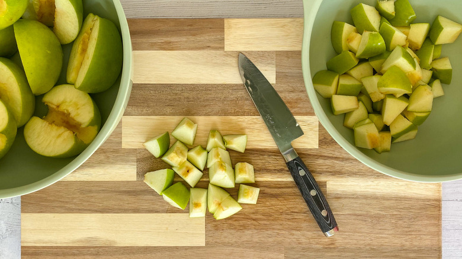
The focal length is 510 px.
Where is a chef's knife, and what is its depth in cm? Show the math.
Pixel: (285, 138)
Edge pixels: (240, 53), (333, 234)
Apparent span = √((333 − 240)² + (234 − 53)²) = 203 px
Physical span ≈ 24.4 cm
Depth = focal length × physical span / apparent span = 510 × 24.4 / 203 = 61.3 cm
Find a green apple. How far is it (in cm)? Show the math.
Pixel: (95, 55)
Edge pixels: (88, 92), (103, 18)
Apparent span = √((103 − 88)² + (92 − 18)²) = 76 px
Physical span ≈ 8.0 cm
Depth = focal length × physical span / apparent span = 510 × 8.0 / 76 = 53.7 cm
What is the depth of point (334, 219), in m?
0.61
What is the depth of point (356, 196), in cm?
62.8
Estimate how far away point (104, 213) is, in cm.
62.7
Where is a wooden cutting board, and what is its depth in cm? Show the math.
Pixel: (225, 107)
Edge pixels: (24, 196), (439, 184)
Apparent span = √((439 − 24)² + (196 − 184)²) = 415 px
Physical span ≈ 50.6 cm
Depth = focal length × physical span / apparent span = 510 × 50.6 / 415 = 62.2 cm
